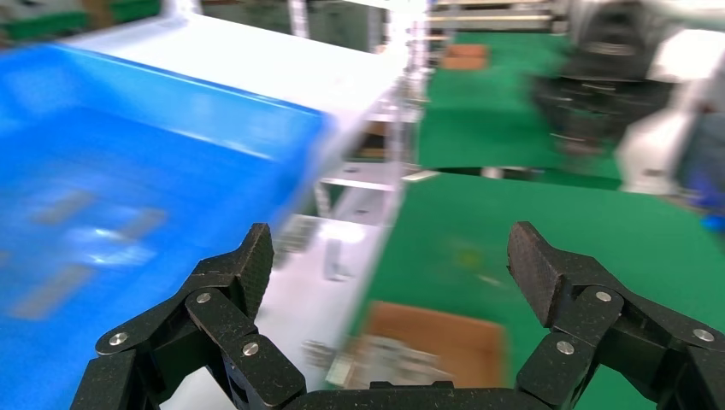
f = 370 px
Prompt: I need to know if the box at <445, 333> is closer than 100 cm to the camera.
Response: yep

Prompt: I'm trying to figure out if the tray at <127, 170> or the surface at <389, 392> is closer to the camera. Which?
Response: the surface at <389, 392>

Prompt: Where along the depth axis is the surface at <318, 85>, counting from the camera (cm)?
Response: 57.4 cm

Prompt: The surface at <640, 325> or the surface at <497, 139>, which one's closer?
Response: the surface at <640, 325>

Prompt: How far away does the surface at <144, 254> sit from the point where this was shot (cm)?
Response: 32.0 cm

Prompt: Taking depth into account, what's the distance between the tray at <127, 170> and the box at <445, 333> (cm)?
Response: 45.5 cm

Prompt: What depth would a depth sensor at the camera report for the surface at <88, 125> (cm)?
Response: 44.6 cm

